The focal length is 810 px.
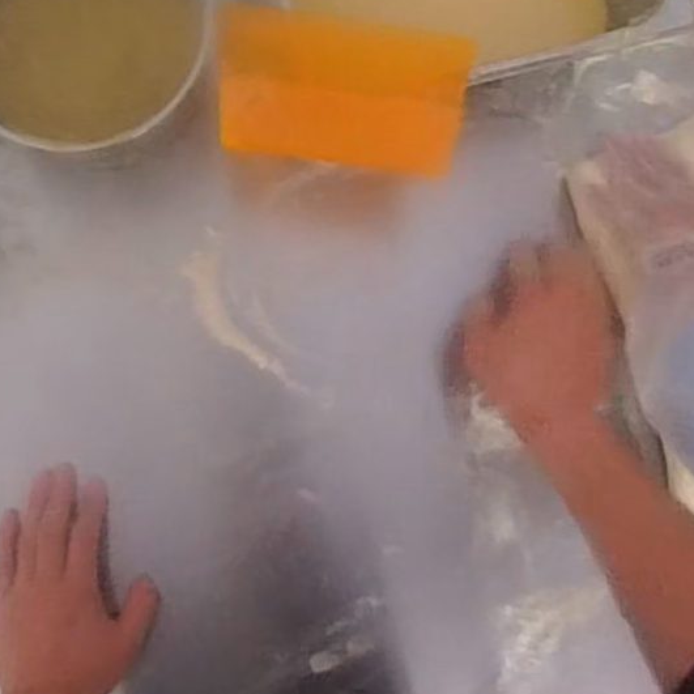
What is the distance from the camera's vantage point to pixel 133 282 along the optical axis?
2.226 feet

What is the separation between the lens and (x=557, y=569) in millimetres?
698

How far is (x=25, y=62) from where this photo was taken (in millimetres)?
635

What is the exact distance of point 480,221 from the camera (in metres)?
0.712

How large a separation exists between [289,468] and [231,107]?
0.301 metres

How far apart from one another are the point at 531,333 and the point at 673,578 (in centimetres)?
19.2

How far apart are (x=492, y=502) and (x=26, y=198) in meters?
0.470

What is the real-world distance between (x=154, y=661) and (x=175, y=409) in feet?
0.674

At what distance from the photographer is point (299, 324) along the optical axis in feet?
2.282

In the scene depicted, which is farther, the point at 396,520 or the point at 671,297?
the point at 396,520

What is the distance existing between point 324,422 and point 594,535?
0.245 meters

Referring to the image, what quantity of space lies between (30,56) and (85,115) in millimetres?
63

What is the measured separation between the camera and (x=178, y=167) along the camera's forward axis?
0.666 meters

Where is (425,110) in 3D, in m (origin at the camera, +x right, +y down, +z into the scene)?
(0.058, -0.175, 0.592)

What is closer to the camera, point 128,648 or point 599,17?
point 128,648

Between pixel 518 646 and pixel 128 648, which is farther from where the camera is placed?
pixel 518 646

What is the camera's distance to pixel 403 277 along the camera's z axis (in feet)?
2.327

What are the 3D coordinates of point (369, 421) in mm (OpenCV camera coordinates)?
(19, 64, 699)

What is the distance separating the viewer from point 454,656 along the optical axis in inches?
27.59

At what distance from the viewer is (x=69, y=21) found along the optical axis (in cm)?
64.5

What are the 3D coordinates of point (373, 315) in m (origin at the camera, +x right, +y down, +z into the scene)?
(0.023, -0.028, 0.706)
